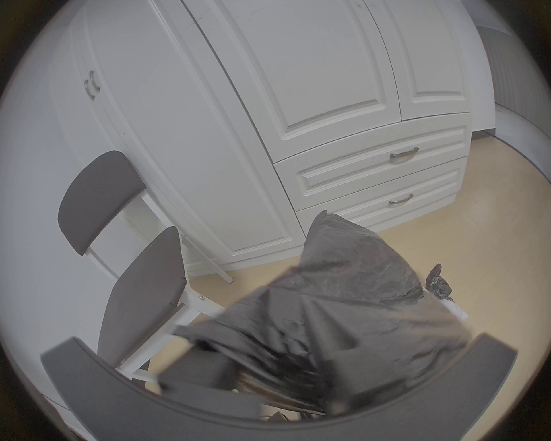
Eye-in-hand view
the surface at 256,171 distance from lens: 0.417 m
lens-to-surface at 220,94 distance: 0.277 m
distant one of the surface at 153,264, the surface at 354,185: the surface at 354,185
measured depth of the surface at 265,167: 0.408 m
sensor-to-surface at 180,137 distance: 0.338 m
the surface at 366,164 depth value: 0.386 m
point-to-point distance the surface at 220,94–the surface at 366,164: 0.439 m
